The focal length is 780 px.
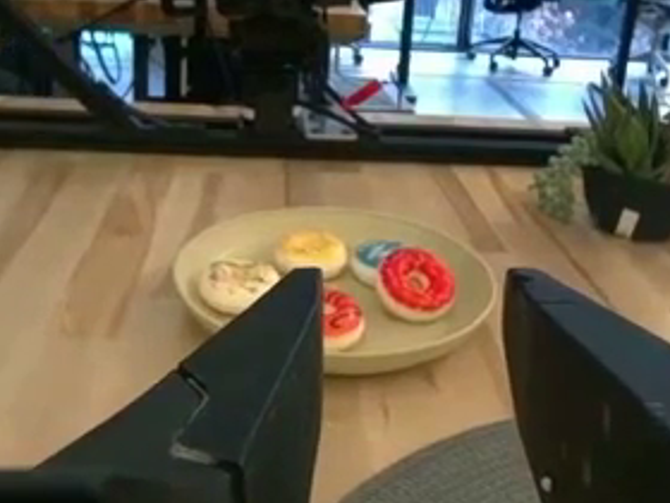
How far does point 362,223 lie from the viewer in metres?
0.577

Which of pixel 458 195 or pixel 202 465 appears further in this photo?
pixel 458 195

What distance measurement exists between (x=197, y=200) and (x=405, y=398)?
296 millimetres

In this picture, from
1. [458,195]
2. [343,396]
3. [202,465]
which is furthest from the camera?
[458,195]

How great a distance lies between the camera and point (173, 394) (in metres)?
0.072

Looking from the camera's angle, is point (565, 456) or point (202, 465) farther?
point (565, 456)

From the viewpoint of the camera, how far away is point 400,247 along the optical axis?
53.4 cm

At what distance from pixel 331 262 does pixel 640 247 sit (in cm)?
25.4

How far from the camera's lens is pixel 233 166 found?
71.4cm

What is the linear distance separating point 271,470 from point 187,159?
670 mm

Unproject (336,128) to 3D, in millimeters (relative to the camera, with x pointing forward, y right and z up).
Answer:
(771, 2, 123)

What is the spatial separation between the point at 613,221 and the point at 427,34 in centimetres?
350.9

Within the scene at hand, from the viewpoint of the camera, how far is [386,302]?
0.472 m

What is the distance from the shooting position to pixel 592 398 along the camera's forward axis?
0.272ft

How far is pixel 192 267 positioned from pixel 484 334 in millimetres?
187

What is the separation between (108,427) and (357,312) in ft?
1.255

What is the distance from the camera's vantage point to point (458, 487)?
0.352 meters

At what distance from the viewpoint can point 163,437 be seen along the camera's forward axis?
64 mm

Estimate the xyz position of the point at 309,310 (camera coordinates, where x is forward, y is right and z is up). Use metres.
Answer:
(0.092, -0.003, -0.007)

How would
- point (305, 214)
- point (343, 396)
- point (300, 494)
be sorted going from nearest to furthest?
point (300, 494) < point (343, 396) < point (305, 214)

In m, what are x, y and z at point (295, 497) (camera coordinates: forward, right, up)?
(0.084, -0.004, -0.025)

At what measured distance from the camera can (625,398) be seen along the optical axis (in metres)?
0.075

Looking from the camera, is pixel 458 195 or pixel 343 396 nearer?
pixel 343 396
